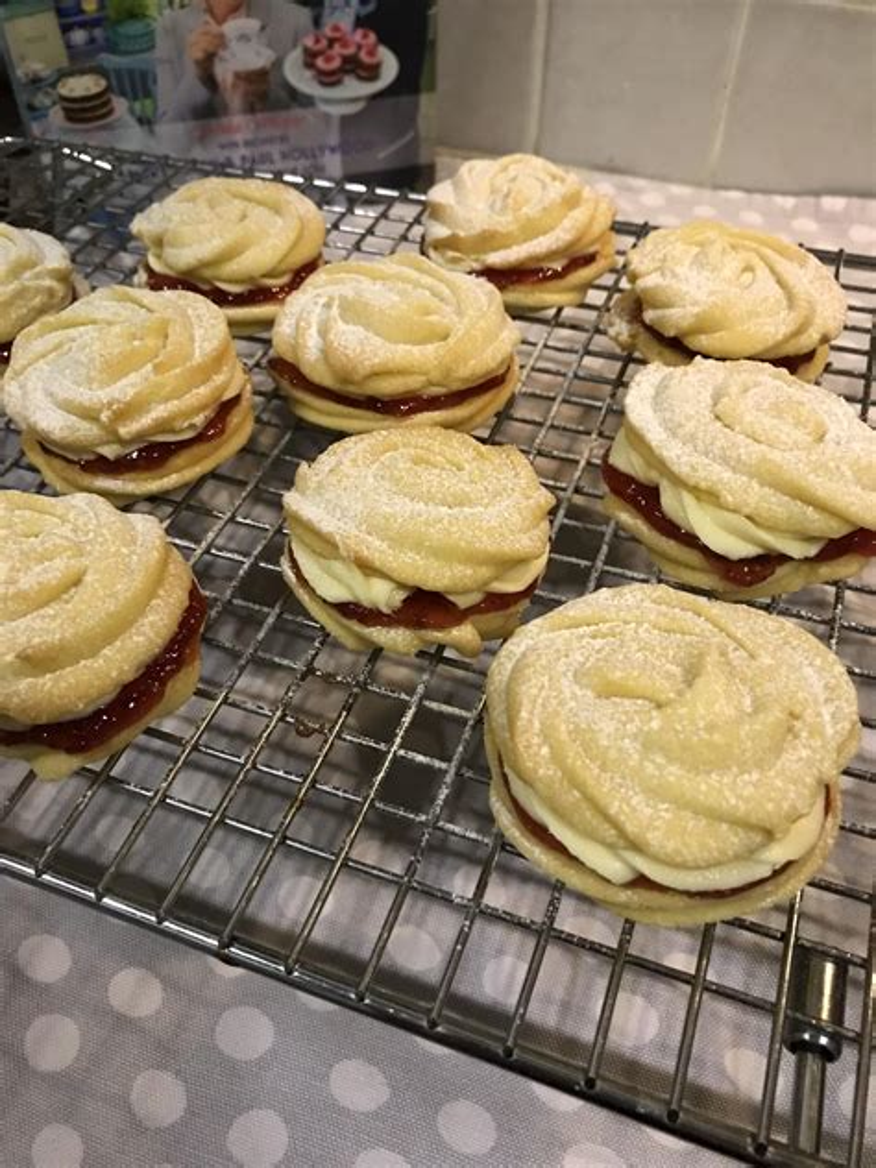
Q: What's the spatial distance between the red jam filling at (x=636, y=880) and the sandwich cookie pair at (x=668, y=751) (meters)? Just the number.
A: 0.023
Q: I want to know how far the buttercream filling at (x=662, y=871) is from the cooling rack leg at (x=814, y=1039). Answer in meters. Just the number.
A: 0.038
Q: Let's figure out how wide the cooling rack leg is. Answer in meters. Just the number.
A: 0.009
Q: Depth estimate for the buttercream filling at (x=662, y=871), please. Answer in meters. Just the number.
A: 0.274
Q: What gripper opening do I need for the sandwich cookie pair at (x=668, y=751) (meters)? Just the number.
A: 0.063
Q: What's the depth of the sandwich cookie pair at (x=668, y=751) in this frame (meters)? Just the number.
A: 0.279
